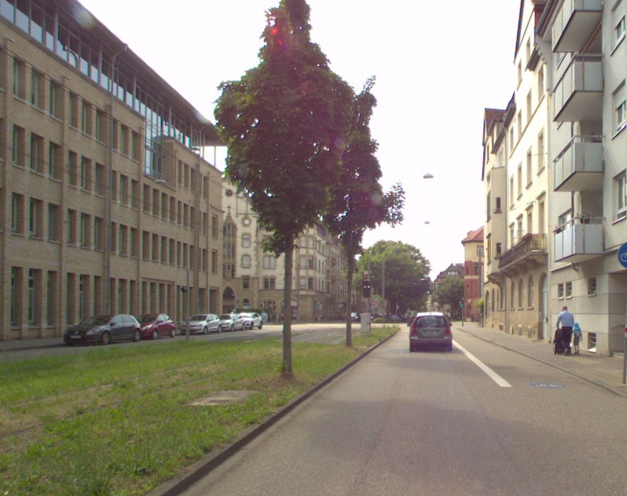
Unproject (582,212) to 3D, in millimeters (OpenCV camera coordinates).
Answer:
(10747, -1472, 18646)

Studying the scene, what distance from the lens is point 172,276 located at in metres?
43.0

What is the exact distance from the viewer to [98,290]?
3441 cm

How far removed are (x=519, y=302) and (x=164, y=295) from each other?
1048 inches

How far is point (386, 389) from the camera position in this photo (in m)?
9.54

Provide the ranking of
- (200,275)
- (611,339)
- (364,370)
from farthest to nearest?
(200,275) → (611,339) → (364,370)

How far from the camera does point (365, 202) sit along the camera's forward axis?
18.8 metres

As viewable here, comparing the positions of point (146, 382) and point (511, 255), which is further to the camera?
point (511, 255)

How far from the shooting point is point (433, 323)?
19333 millimetres

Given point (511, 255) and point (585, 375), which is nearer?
point (585, 375)

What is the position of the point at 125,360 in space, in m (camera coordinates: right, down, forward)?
(-5.44, 3.44, 16.65)

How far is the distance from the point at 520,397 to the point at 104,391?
7573mm

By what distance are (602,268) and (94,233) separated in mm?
29742

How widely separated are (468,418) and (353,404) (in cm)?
212

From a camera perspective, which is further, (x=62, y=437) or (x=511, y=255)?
(x=511, y=255)

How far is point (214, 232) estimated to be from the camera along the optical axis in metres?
51.8

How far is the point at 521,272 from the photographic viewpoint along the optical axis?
3041 centimetres

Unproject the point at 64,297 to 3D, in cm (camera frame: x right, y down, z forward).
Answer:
(-1309, 289, 3129)

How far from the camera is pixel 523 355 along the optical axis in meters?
17.3

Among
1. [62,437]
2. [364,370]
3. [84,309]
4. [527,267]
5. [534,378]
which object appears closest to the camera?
[62,437]

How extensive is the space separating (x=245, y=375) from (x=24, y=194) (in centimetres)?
2198

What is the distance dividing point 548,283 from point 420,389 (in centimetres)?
1665

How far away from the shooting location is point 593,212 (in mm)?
18566
